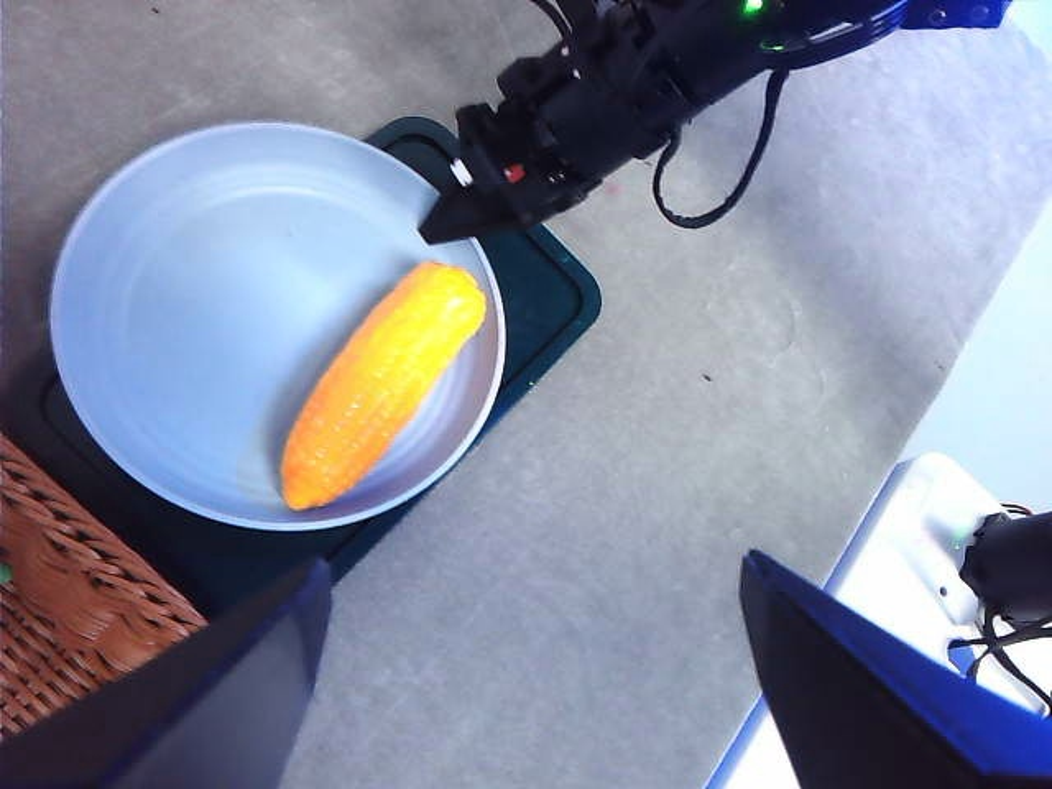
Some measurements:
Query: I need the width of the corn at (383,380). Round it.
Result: 0.05 metres.
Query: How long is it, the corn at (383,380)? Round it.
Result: 0.14 metres.
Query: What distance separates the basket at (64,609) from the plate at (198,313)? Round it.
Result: 0.14 metres.
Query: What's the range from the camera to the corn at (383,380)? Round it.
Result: 0.34 metres.
